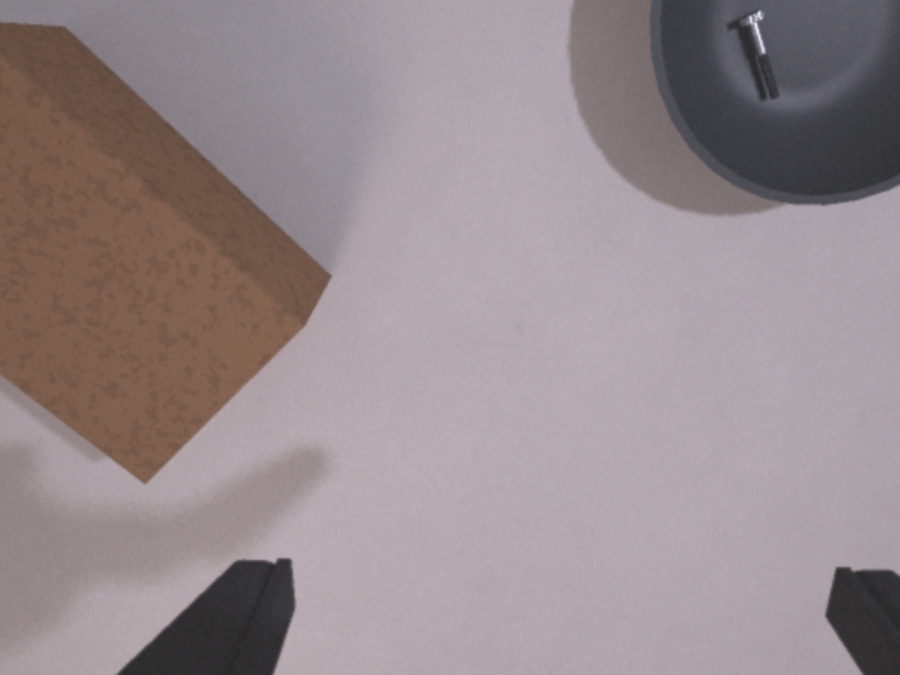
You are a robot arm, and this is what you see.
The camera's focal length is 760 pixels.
Lining up the fingers on the bowl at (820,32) means moving them 9.3 cm right and 8.6 cm up.
The along-axis distance from the fingertips to the bolt works out to 15.5 cm.
Relative to the end effector, the bolt falls on the right.
To reach the spot at (792,170), the hand has to go right.
For a straight-on approach to the box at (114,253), shift the end effector 11.3 cm left and 2.8 cm up.
Expressed in the hand's own frame, the displacement to the spot at (156,49) is 11.4 cm left, 8.1 cm up and 16.0 cm forward.
Looking through the wrist camera, the vertical separation between the gripper's forward line and the bolt is 8.1 cm up.
Looking down the gripper's axis, the fingertips are behind the bowl by 16.0 cm.
